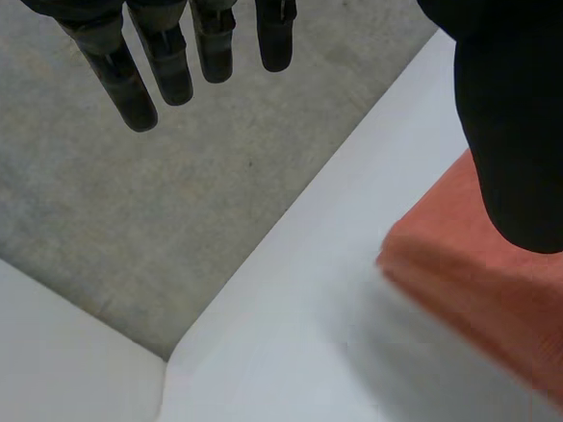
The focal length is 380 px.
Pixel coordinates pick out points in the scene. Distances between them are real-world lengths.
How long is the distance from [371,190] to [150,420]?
1.344 feet

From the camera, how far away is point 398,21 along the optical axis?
2.139 feet

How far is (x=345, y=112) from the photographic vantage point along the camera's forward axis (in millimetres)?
661

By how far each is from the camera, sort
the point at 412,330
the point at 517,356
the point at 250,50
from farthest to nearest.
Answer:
the point at 250,50 → the point at 412,330 → the point at 517,356

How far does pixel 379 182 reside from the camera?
0.431 meters

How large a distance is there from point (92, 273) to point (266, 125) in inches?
14.76

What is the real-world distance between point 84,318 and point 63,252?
0.363ft

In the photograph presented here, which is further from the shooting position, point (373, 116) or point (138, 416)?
point (373, 116)

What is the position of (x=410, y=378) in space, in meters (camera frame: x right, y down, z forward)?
(0.076, 0.099, 0.222)

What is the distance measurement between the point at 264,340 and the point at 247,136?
0.352 meters

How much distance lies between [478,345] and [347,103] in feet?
1.728

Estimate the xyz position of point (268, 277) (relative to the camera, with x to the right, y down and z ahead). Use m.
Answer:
(-0.017, 0.090, 0.515)

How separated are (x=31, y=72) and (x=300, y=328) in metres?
0.533

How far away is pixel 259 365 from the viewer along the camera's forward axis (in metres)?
0.372

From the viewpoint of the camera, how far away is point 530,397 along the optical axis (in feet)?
0.545

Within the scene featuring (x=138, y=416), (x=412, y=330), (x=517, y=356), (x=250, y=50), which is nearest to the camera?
(x=517, y=356)

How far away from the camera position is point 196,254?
0.649 meters

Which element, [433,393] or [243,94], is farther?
[243,94]

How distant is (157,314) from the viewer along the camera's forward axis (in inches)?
25.70

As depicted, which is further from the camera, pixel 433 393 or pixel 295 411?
pixel 295 411

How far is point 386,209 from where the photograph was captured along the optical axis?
378 mm

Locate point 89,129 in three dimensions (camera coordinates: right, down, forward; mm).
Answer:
(-296, -126, 580)

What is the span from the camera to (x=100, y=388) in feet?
1.603
